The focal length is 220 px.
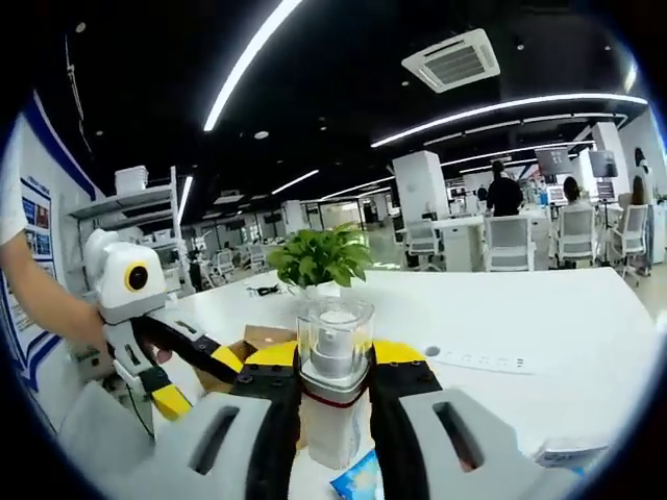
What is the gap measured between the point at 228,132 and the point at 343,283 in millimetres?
3059

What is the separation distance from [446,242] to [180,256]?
11.036 ft

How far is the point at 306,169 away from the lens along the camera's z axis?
526.1cm

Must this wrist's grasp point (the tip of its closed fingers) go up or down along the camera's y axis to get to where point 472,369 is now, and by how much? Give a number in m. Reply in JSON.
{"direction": "down", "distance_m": 0.190}

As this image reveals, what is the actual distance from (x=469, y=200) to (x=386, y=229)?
7.739 feet

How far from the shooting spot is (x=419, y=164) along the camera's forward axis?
5.053 meters

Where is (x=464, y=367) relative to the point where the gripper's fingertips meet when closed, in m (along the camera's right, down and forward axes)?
(0.251, 0.190, 0.213)

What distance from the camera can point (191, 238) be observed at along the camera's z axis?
5458mm

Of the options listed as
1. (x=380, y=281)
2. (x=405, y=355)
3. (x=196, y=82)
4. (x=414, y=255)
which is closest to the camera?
(x=405, y=355)

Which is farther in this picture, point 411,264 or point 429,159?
point 429,159

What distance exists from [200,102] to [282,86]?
0.967m

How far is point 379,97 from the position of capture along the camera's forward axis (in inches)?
95.41

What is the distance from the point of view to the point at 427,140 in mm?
4398

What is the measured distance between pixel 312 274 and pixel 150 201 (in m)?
2.461

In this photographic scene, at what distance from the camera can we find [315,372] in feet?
0.267

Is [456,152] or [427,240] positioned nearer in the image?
[427,240]

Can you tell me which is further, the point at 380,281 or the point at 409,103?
the point at 409,103

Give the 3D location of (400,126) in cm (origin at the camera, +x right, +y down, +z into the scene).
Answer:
(118.6, -216.9, 342.9)

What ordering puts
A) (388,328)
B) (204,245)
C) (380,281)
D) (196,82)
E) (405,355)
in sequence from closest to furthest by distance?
(405,355), (388,328), (380,281), (196,82), (204,245)

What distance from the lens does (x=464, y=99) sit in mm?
2347

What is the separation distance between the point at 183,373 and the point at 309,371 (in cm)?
64.2

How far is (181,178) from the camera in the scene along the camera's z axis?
3.501 m

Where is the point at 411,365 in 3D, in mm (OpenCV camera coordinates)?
(32, 50, 78)

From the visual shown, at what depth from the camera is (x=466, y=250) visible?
106.61 inches

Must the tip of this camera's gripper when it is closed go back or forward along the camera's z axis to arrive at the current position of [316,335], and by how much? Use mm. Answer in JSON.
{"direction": "back", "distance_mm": 48}

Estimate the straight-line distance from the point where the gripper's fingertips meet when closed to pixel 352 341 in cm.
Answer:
5.4

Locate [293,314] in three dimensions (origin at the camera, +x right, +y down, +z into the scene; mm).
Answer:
(-166, 270, 839)
